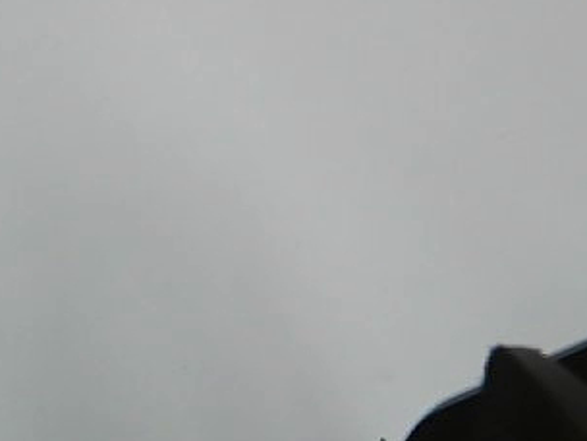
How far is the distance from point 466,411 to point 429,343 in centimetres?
2.7

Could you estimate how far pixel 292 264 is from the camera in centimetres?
37.3

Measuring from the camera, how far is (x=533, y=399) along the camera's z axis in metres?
0.106

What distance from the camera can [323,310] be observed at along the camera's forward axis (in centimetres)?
36.6

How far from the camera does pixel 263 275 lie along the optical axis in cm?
37.0

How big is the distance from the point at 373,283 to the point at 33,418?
136mm

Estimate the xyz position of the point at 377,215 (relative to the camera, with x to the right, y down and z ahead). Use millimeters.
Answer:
(34, -2, 387)

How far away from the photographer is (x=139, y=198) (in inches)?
14.87

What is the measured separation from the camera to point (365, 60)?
419mm

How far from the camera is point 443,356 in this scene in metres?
0.364

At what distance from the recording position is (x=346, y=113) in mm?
406

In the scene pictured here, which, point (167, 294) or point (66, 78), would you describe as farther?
point (66, 78)

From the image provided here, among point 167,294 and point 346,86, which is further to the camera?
point 346,86

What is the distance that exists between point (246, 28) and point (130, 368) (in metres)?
0.162

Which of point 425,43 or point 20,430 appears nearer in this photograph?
point 20,430

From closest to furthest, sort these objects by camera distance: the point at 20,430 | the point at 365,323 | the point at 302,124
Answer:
1. the point at 20,430
2. the point at 365,323
3. the point at 302,124

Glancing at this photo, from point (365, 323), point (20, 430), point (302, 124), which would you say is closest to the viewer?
point (20, 430)

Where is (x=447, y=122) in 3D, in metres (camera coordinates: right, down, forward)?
(0.065, -0.042, 0.410)

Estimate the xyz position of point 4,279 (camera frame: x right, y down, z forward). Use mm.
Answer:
(-109, 22, 356)

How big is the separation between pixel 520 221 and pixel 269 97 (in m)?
0.115

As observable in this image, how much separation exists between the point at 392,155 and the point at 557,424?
303 mm

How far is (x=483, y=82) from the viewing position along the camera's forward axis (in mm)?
421
